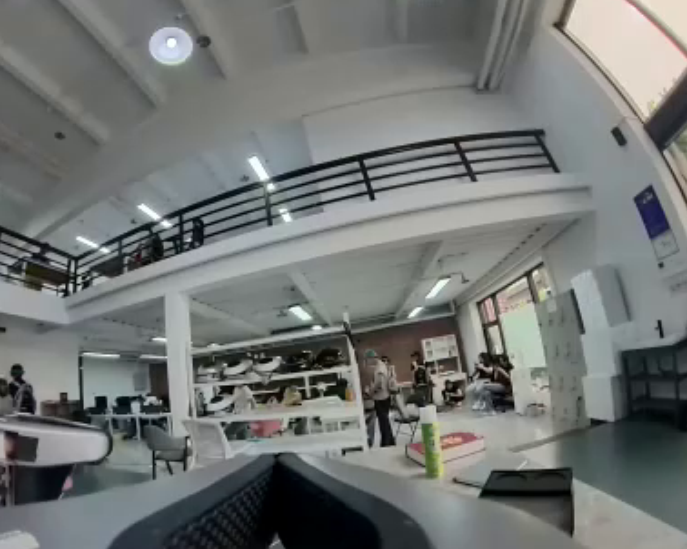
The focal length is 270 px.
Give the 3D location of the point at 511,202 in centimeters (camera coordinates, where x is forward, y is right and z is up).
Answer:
(307.4, 194.0, 85.0)

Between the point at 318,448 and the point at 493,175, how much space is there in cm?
389.9

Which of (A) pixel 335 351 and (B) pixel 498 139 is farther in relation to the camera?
(B) pixel 498 139

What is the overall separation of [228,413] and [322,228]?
2.502 metres

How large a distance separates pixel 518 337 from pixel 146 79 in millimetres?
8415

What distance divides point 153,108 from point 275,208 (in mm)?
3448

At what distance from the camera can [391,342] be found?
626.3cm

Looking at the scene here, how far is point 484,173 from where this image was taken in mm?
3445

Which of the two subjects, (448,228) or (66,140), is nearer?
(448,228)

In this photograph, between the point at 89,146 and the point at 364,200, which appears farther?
the point at 89,146

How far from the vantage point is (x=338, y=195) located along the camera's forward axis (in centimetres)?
357.1

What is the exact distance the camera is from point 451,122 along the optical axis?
384.9 centimetres

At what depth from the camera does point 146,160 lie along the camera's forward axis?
4.062 metres

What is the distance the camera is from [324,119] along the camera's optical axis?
4112mm

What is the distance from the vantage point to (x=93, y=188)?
13.094ft

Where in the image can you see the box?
(527,499)

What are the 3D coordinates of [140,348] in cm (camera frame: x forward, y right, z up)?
(513.0, -470.7, -163.5)

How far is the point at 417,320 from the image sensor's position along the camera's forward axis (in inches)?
249.58
